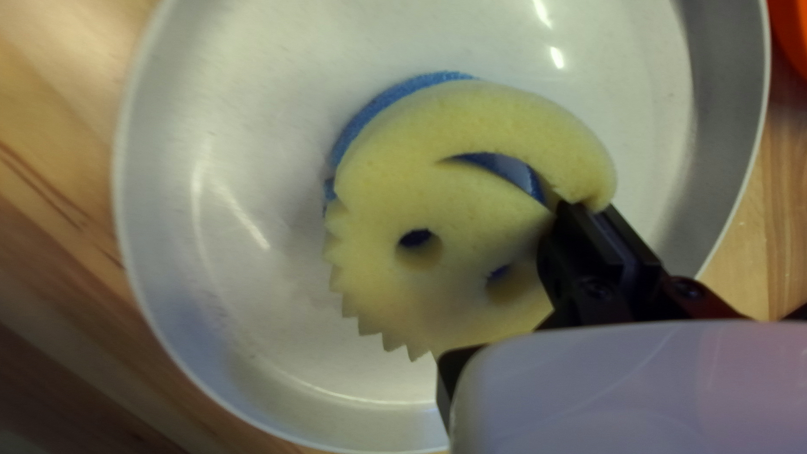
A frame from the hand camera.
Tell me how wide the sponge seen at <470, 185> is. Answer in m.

roughly 0.07 m

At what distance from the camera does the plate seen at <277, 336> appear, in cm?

roughly 19 cm

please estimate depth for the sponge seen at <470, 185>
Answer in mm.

roughly 138 mm

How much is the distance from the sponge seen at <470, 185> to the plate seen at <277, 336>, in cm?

roughly 10 cm

